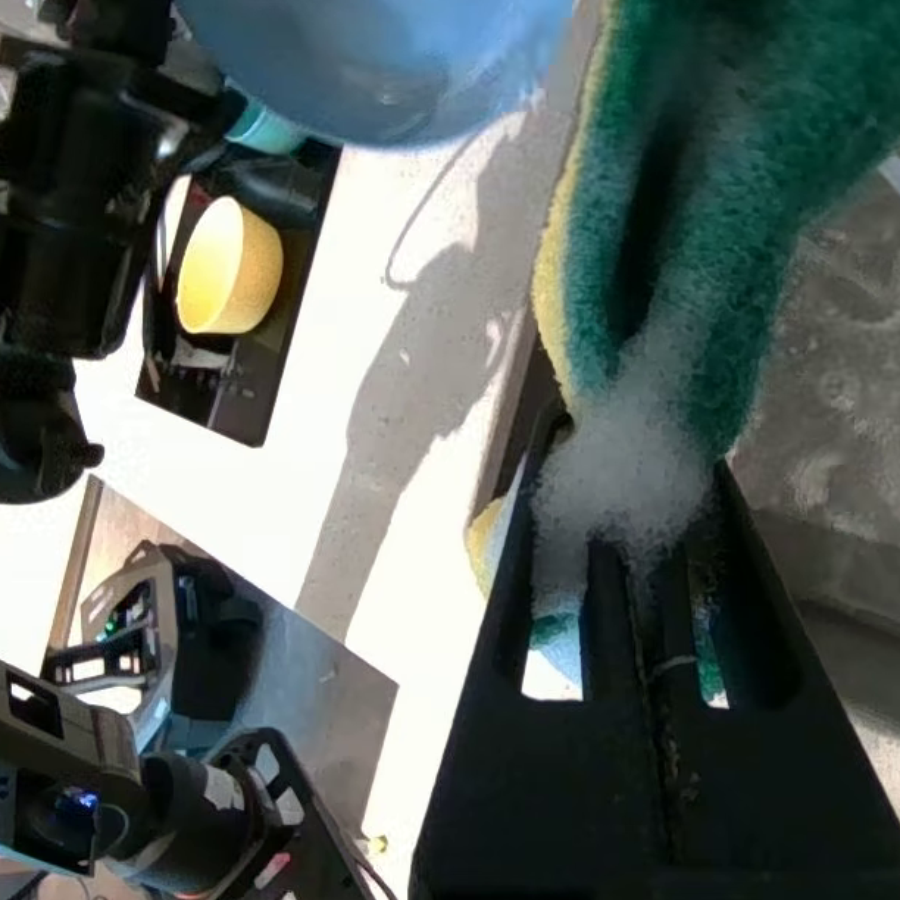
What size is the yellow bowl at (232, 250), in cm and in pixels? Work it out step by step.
Actual span ≈ 11.3 cm
Edges: (220, 334), (240, 205)
Span in pixels = √((240 - 220)² + (334 - 205)²) = 131 px
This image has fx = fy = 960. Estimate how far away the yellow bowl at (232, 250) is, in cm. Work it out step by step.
Depth = focal length · actual span / span in pixels = 960 · 11.3 / 131 = 82.8 cm
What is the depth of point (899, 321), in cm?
63.3
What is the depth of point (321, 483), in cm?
73.7
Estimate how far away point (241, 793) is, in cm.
70.7
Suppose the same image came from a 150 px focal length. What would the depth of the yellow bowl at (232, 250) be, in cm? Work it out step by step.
Depth = focal length · actual span / span in pixels = 150 · 11.3 / 131 = 12.9 cm
